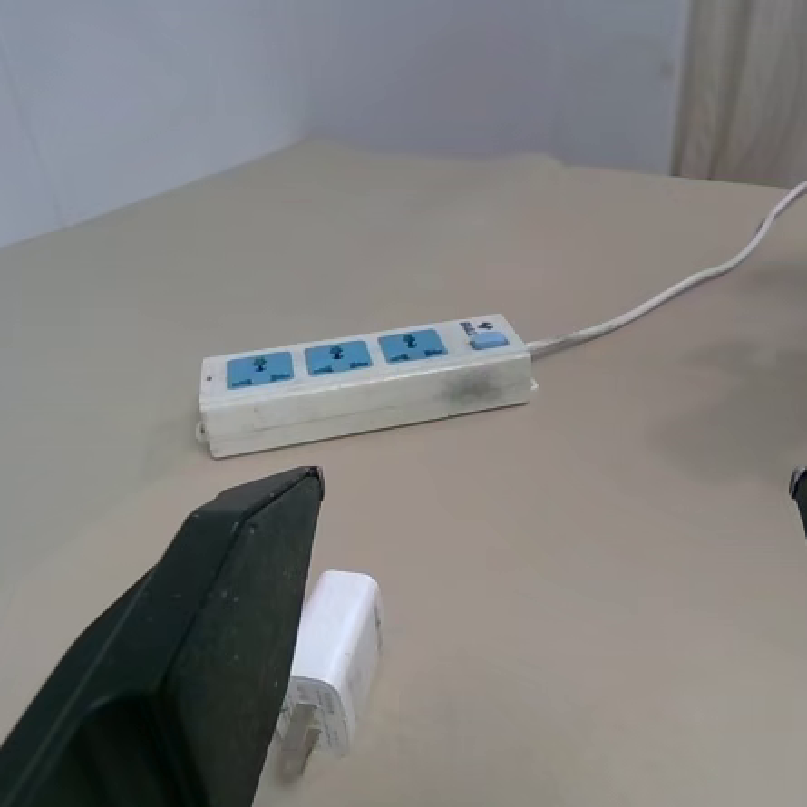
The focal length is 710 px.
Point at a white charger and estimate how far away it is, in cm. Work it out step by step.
Location: (338, 639)
Edge pixels: (316, 745), (355, 573)
Span in the image = sqrt((355 - 316)^2 + (745 - 573)^2) = 176 px
True span ≈ 5.7 cm
Depth = focal length * true span / span in the image = 710 * 5.7 / 176 = 23.0 cm
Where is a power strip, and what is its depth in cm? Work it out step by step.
Location: (294, 394)
Edge pixels: (199, 410), (528, 355)
Span in the image = sqrt((528 - 199)^2 + (410 - 355)^2) = 334 px
True span ≈ 17.4 cm
Depth = focal length * true span / span in the image = 710 * 17.4 / 334 = 37.0 cm
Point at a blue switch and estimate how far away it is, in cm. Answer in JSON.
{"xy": [483, 340], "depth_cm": 40.2}
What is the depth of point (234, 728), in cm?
7.0
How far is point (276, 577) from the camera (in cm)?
8.5
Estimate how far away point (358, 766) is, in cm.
23.3
